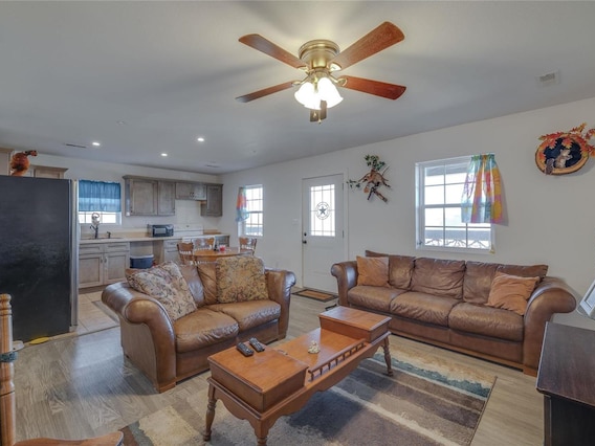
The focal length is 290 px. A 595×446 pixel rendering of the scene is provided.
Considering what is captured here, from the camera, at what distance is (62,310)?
3.34 m

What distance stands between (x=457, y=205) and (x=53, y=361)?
4791 mm

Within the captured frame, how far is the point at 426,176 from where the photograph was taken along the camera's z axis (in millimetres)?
4068

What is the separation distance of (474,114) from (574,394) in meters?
3.06

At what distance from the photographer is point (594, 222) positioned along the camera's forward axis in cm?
285

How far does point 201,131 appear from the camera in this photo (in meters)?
3.83

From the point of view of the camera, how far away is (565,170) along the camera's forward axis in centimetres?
295

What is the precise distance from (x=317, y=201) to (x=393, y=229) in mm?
1544

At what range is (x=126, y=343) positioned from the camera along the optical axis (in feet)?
9.04

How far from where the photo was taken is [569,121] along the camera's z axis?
116 inches

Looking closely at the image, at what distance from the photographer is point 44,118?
3.32 metres

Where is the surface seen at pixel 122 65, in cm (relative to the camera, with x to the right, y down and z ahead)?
(-133, -120, 218)

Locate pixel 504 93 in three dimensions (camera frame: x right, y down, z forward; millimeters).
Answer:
(1965, -1229, 2700)

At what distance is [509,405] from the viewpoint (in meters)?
2.07

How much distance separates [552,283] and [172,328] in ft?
11.3

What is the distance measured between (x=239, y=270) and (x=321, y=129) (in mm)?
2085

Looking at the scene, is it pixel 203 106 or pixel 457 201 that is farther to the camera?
pixel 457 201

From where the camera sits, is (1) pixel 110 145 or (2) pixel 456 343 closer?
(2) pixel 456 343

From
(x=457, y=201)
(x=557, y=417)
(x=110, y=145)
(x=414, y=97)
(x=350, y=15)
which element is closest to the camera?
(x=557, y=417)

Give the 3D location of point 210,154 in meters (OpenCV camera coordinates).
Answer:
(-1.58, -1.24, 5.17)

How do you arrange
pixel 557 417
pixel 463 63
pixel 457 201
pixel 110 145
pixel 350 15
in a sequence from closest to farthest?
pixel 557 417 → pixel 350 15 → pixel 463 63 → pixel 457 201 → pixel 110 145

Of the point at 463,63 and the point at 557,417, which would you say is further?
the point at 463,63

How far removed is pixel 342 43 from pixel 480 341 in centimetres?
288
